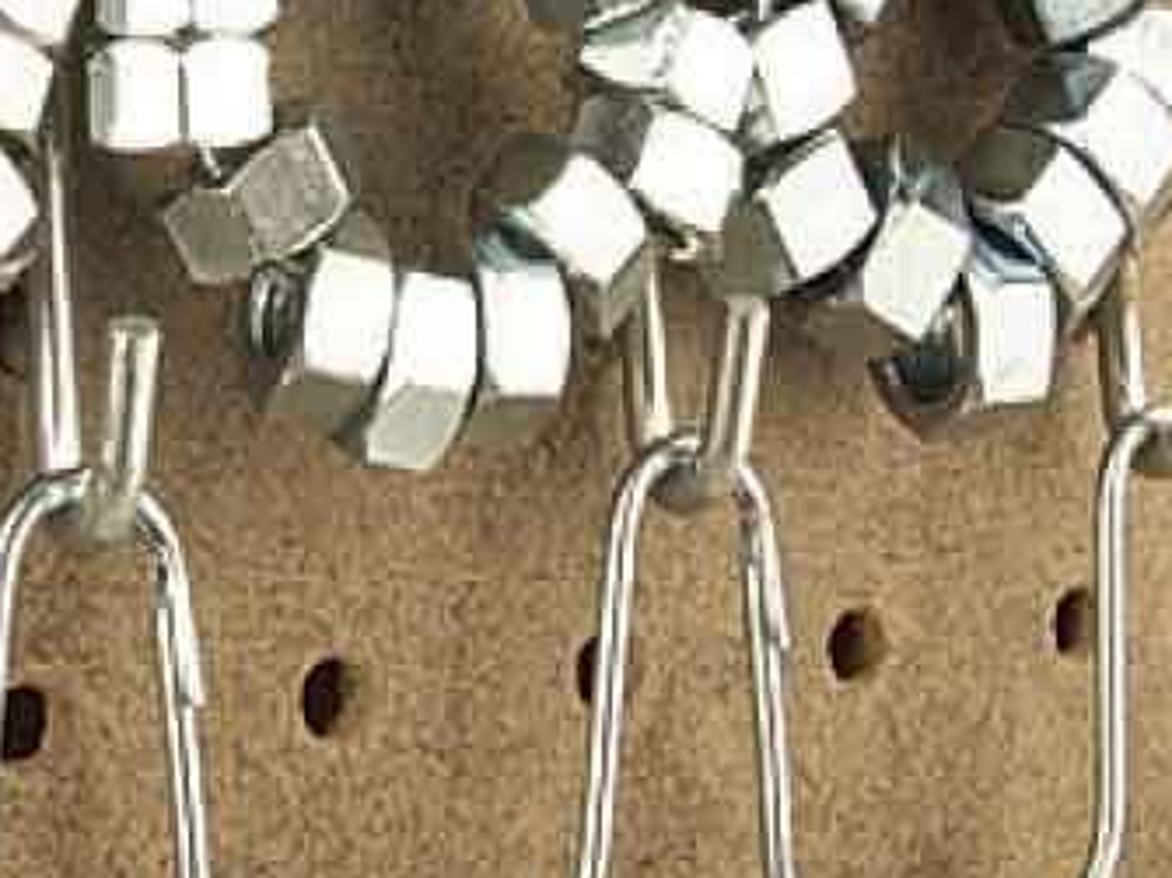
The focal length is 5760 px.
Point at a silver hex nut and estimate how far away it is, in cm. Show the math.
Location: (323, 327)
Edge pixels: (295, 421), (358, 215)
Span in the image = √((358 - 295)² + (421 - 215)²) = 215 px
Actual span ≈ 1.5 cm
Depth = focal length × actual span / span in the image = 5760 × 1.5 / 215 = 40.2 cm
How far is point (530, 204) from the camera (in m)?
0.41
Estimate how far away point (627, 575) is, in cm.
42.3
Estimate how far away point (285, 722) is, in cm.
42.0
